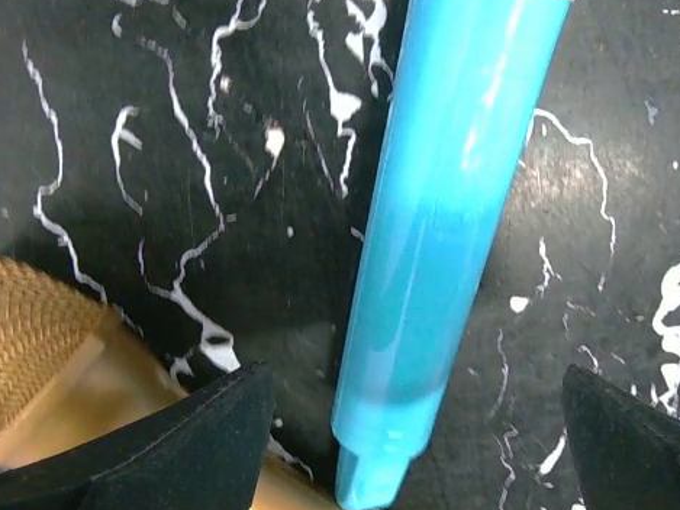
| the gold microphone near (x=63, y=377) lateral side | left |
